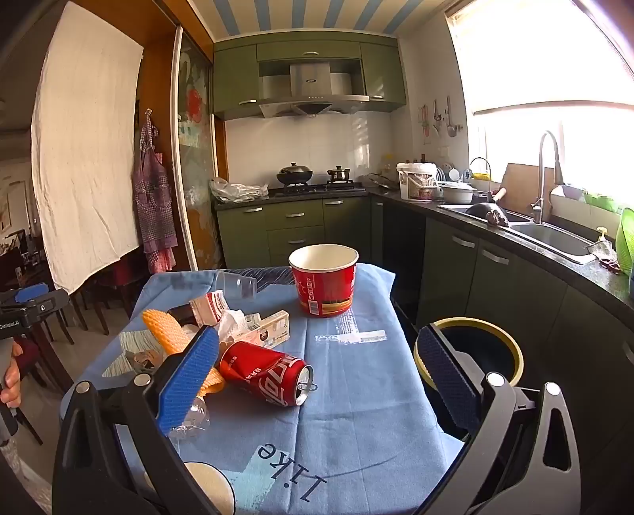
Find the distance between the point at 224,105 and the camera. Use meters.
I'd estimate 1.686 meters.
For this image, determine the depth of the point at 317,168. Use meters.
I'd say 2.309 meters.
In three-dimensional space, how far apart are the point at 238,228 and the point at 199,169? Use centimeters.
~58.6 centimeters
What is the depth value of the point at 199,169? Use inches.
About 61.9 inches from the camera.
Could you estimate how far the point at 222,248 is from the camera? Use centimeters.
It's roughly 206.2 centimeters from the lens.
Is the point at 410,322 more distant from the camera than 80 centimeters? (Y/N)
Y.
